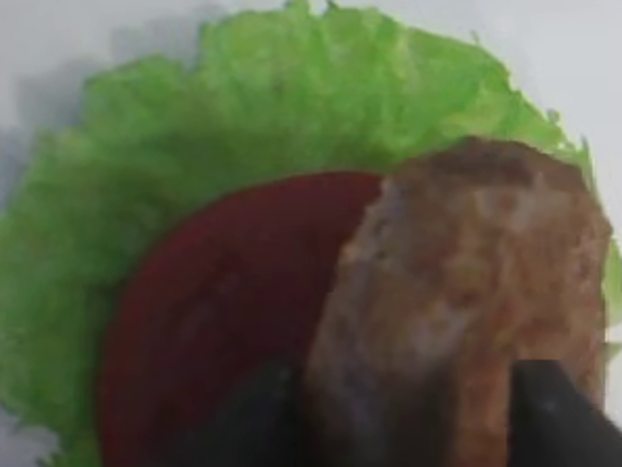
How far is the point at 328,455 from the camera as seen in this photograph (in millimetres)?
119

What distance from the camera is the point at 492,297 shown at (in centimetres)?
11.8

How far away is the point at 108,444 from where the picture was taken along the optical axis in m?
0.173

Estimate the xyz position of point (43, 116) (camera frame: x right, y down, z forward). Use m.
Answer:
(-0.050, -0.022, 0.199)

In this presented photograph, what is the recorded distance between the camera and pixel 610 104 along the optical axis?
0.228m

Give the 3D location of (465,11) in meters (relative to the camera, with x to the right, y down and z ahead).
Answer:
(0.033, -0.048, 0.219)

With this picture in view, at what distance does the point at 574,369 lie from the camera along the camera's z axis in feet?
0.437

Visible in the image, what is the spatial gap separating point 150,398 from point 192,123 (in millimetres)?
48

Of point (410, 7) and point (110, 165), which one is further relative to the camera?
point (410, 7)

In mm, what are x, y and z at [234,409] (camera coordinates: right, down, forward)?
(-8, 18, 104)

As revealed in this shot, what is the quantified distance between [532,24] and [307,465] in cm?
13.5

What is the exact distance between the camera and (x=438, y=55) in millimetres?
194

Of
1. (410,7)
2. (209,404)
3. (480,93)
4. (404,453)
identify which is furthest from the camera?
(410,7)

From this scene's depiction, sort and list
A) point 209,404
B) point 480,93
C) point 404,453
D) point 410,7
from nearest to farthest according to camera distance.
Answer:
1. point 404,453
2. point 209,404
3. point 480,93
4. point 410,7

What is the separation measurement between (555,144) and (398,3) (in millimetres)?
46

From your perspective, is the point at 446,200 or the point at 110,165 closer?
the point at 446,200

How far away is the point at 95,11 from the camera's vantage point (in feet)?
0.659

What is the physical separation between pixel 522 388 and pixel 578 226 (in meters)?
0.033

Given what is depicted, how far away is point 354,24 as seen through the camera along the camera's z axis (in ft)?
0.625

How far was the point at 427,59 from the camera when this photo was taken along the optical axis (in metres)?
0.193

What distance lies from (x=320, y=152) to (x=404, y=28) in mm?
29

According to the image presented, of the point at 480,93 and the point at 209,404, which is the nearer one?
the point at 209,404
